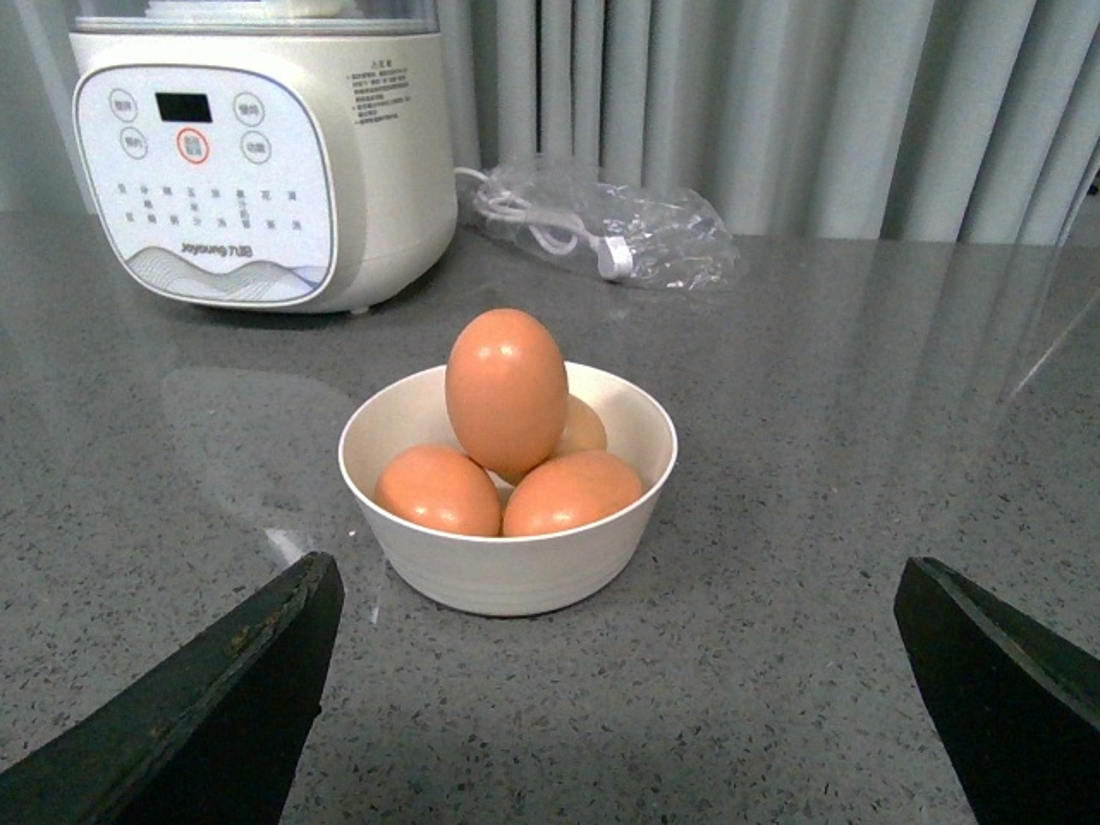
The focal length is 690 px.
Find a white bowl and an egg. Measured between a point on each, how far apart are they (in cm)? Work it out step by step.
White bowl: pixel (501, 576), depth ≈ 20.8 cm
Egg: pixel (506, 392), depth ≈ 22.4 cm
Gap in the image plane ≈ 5.7 cm
Depth gap = 22.4 − 20.8 = 1.6 cm
Total distance = √(gap in the image plane² + depth gap²) = √(5.7² + 1.6²) = 5.9 cm
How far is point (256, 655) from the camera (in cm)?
7.7
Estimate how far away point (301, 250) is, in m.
0.39
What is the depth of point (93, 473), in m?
0.30
